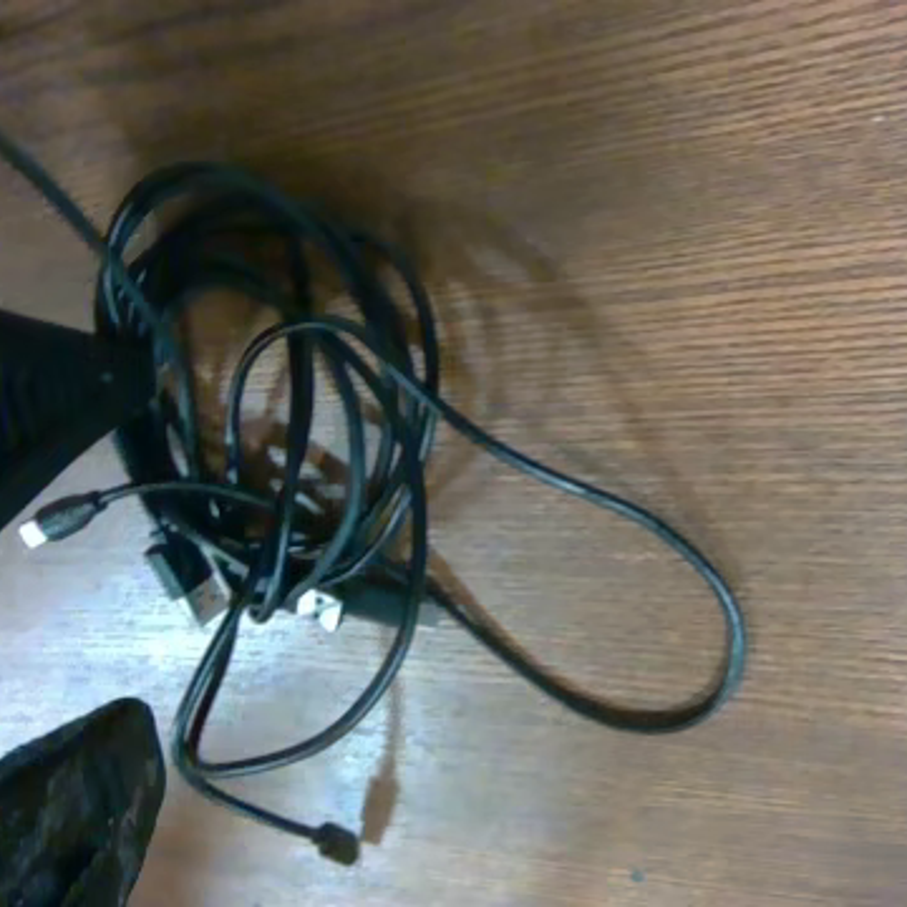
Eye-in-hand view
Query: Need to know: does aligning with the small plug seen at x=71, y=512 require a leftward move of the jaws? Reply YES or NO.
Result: YES
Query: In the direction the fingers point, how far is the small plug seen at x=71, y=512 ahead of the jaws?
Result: 15.7 centimeters
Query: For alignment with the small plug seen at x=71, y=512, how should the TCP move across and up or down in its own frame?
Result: left 15.8 centimeters, then down 5.5 centimeters
